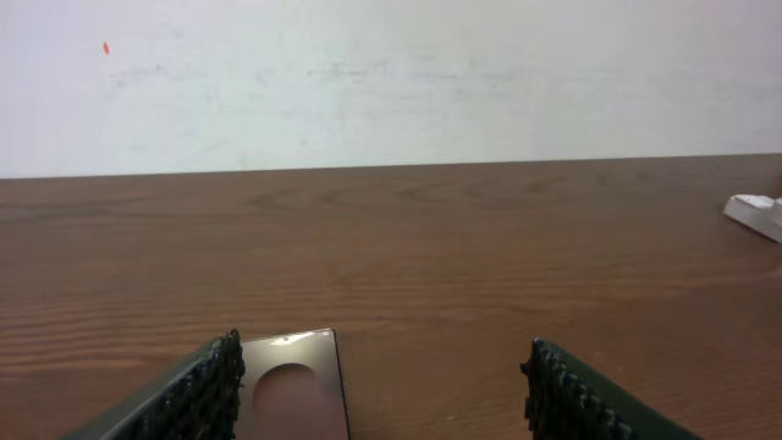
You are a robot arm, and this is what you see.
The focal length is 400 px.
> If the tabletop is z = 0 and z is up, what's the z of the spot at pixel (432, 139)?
roughly 1.6in
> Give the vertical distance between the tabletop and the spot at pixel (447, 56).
roughly 6.5in
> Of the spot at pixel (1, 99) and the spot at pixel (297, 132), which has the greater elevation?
the spot at pixel (1, 99)
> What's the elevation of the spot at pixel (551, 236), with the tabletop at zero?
roughly 0.0in
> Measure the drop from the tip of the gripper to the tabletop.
roughly 6.9in
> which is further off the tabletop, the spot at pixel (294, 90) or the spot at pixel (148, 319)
the spot at pixel (294, 90)
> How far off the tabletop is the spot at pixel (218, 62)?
roughly 5.8in
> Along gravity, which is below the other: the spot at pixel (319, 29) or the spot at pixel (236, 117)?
the spot at pixel (236, 117)
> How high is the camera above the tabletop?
roughly 9.9in
